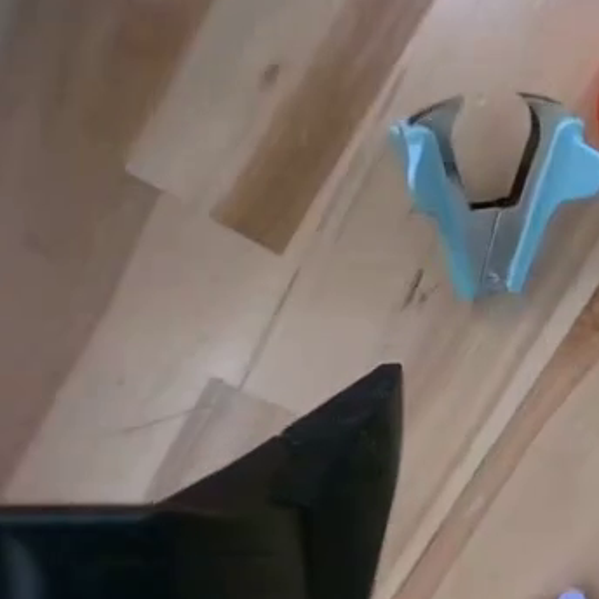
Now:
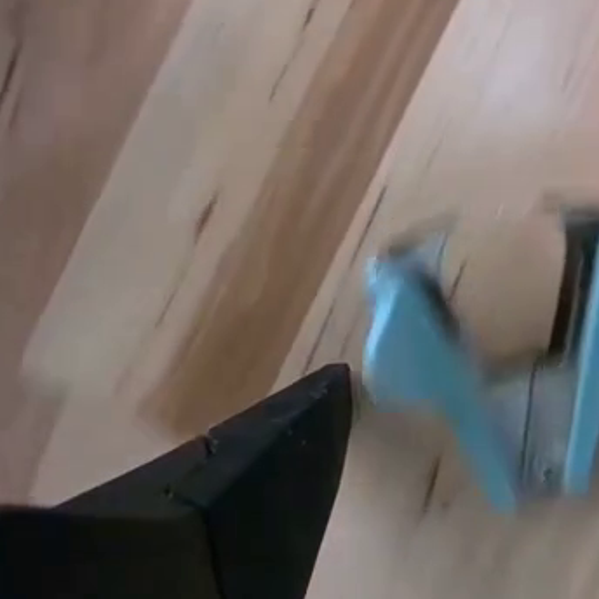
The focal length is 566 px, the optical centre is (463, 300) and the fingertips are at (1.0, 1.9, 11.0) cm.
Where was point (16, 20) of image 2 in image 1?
out of view
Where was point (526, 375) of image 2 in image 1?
[494, 209]
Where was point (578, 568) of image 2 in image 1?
[507, 347]
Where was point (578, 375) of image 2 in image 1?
[527, 213]
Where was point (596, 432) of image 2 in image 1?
[532, 254]
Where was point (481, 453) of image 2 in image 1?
[457, 259]
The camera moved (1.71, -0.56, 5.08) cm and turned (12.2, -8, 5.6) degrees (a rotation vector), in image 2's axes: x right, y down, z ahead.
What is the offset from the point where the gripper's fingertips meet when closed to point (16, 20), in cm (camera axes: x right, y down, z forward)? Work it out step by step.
In image 1: out of view, so can't triangulate
Depth by eye ≈ 10.1 cm
Right of the camera ≈ -8.1 cm
Down from the camera ≈ -5.1 cm
Offset = (right, down, depth) - fingertips = (-8.1, -5.1, 10.1) - (1.0, 1.9, 11.0) = (-9.1, -7.0, -0.9) cm
Between the fingers? no
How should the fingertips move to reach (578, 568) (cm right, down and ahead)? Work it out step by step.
In image 1: (507, 347)
Lens distortion: small
Corrected for the turn = (507, 347) rotated by (-12.2, 8, -5.6) degrees = (603, 466)
Disparity in y = 466 - 568 = -102 px
Pixels from centre = 466 - 300 = 166 px
Depth = (focal length · move down - pixels from centre · move ahead) / disparity = (566 · (-0.56) - 166 · 5.08) / (-102) = (-316.96 - 843.28) / (-102) = -1160.24 / (-102) = 11.4 cm
Right of the camera = (x - centre x) · depth / focal length = (578 - 463) · 11.4 / 566 = 2.3 cm
Down from the camera = (y - centre y) · depth / focal length = (568 - 300) · 11.4 / 566 = 5.4 cm
Offset = (right, down, depth) - fingertips = (2.3, 5.4, 11.4) - (1.0, 1.9, 11.0) = (1.3, 3.5, 0.4) cm
Between the fingers? no
